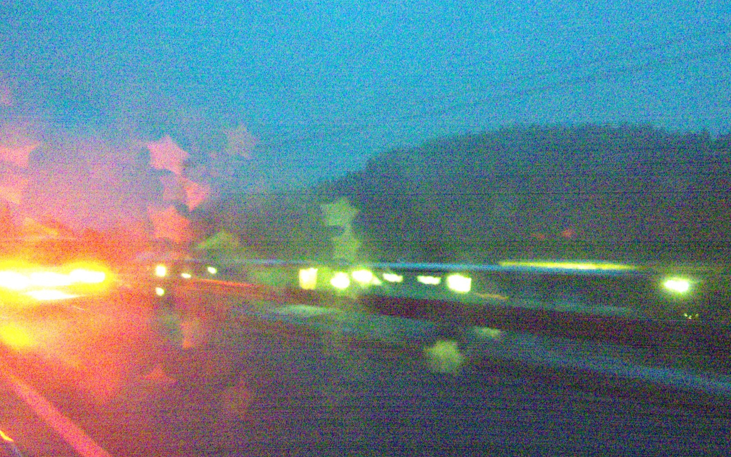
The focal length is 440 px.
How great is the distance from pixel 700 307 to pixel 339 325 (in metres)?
32.0

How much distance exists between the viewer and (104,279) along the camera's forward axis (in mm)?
9328

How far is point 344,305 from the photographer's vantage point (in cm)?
4379

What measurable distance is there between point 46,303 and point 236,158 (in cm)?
811

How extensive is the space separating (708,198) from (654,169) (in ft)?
9.40

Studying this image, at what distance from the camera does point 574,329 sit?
2802 centimetres

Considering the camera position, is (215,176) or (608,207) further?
(608,207)

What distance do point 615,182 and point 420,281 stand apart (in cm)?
2118

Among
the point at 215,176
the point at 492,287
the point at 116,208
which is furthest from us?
the point at 492,287

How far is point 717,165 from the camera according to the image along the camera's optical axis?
57.2ft

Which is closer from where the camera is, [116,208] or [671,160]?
[116,208]

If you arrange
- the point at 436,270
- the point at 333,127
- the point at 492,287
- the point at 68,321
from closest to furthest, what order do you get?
the point at 333,127 < the point at 68,321 < the point at 492,287 < the point at 436,270

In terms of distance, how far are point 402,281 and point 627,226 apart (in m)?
23.3

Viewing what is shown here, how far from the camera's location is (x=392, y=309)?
39.2m

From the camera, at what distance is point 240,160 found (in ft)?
9.90

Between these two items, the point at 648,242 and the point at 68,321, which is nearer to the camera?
the point at 68,321

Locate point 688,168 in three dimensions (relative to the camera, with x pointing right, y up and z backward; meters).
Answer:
(12.77, 2.31, -17.36)

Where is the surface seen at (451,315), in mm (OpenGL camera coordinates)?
(6807, -6696, -34718)

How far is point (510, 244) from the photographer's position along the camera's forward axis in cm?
2110

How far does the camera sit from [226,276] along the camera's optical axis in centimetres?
4901

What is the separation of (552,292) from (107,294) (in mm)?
27047

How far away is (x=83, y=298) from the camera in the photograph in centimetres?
916

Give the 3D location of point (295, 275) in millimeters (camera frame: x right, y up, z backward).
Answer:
(-7627, -5032, -48813)
